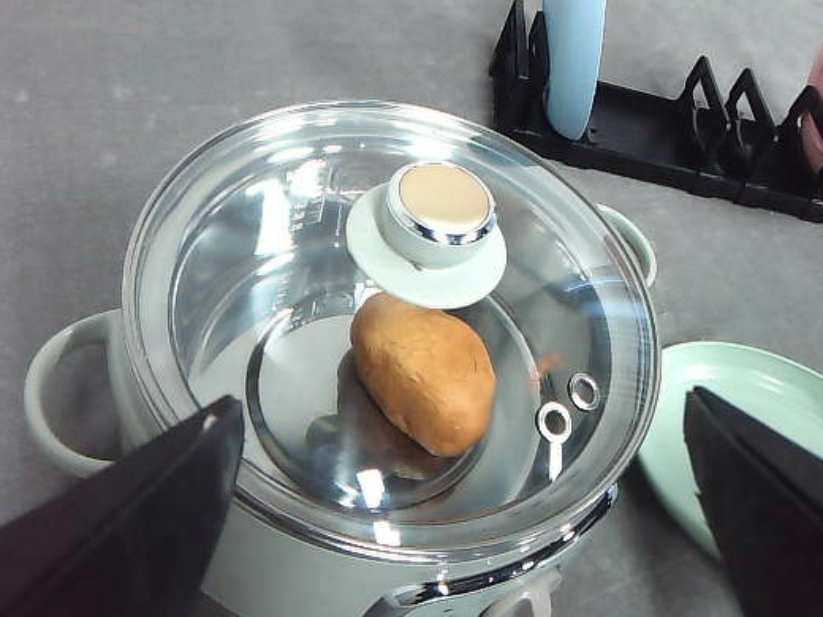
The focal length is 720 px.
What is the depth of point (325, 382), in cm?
40.2
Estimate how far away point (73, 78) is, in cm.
54.9
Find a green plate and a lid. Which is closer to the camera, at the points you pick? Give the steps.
Green plate: at (787, 396), depth ≈ 54.1 cm
Lid: at (244, 285), depth ≈ 38.2 cm
Depths: 38.2 < 54.1
Answer: lid
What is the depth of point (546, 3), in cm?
58.6
